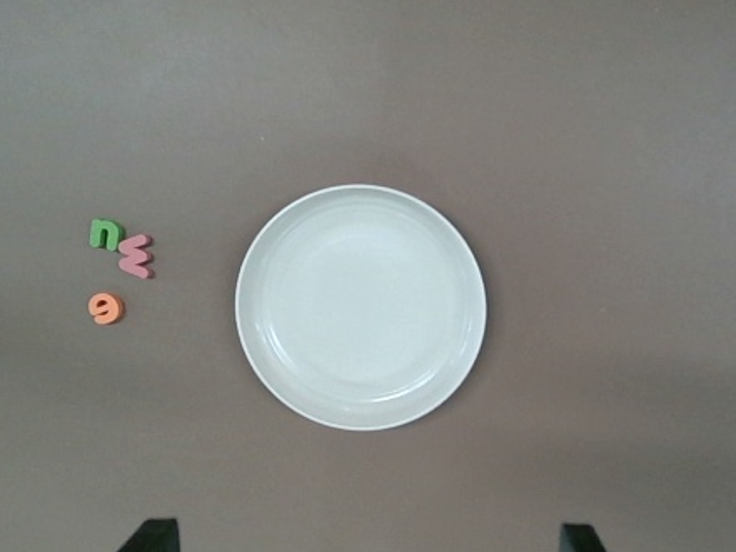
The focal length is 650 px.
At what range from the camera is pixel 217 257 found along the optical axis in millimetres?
548

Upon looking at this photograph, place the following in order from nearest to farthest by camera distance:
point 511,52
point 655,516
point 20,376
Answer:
point 511,52 → point 655,516 → point 20,376

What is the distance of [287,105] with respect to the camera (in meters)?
0.52

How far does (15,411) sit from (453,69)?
1.572 ft

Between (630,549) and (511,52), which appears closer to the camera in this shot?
(511,52)

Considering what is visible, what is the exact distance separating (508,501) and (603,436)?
0.328 feet

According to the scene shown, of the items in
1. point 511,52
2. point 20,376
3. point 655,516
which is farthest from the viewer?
point 20,376

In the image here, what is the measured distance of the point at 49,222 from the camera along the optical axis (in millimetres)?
561

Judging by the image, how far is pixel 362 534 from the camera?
22.33 inches

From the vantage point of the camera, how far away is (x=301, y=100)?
0.52 metres

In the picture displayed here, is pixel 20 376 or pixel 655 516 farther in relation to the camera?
pixel 20 376

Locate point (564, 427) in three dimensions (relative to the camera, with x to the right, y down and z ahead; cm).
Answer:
(16.7, 12.9, 53.1)

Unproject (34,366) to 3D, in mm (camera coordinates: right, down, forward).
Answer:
(-290, 79, 582)

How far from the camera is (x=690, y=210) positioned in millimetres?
496

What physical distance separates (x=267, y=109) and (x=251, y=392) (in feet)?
0.78

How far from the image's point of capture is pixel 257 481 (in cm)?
57.3

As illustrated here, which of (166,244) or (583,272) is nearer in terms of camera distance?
(583,272)

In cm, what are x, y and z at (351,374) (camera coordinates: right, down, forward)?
(-1.3, 8.3, 54.3)

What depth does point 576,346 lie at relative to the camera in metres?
0.52

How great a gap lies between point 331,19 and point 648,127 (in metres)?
0.26

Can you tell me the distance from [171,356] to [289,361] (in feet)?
0.35

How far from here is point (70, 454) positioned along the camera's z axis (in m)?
0.59

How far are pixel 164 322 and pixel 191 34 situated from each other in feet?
0.77
